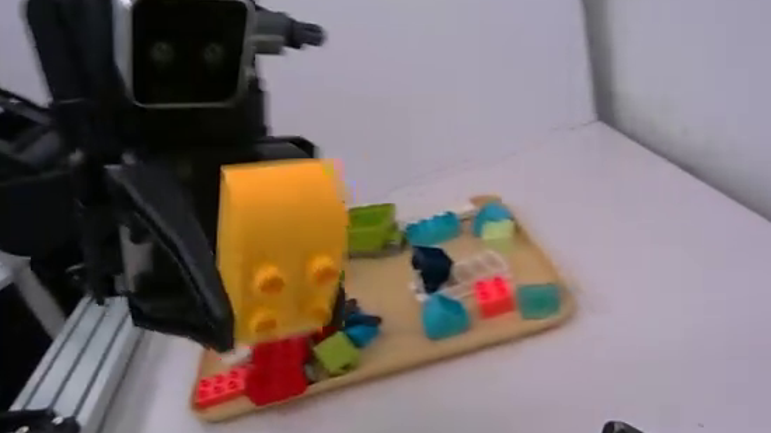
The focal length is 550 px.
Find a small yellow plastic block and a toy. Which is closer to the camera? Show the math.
Small yellow plastic block: at (283, 212), depth ≈ 14.6 cm
Toy: at (445, 317), depth ≈ 50.0 cm
Depths: 14.6 < 50.0
Closer: small yellow plastic block
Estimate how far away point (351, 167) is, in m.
0.83
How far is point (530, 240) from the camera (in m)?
0.58
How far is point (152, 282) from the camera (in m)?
0.21
